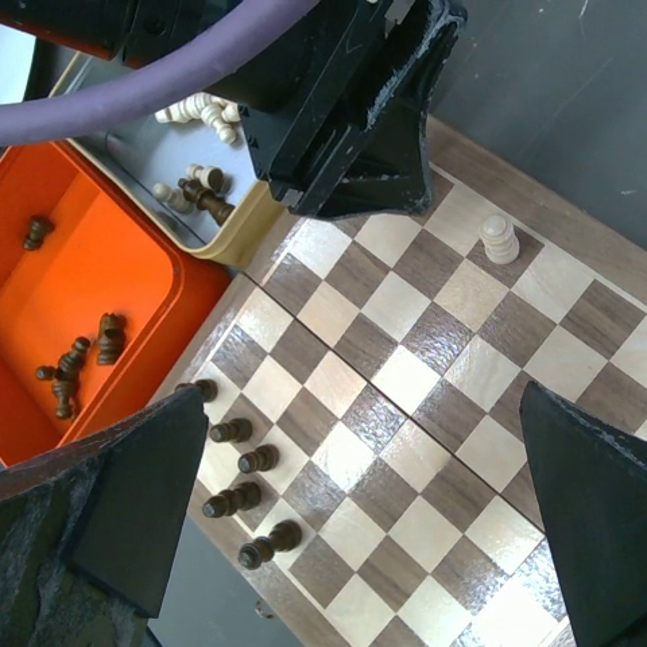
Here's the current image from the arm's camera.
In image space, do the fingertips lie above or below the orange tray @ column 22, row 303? The fingertips appear below the orange tray @ column 22, row 303 in the 2D image.
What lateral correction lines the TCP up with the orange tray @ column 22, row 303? Maybe 286 millimeters to the left.
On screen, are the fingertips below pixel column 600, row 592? No.
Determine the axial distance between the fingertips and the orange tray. 210 millimeters.
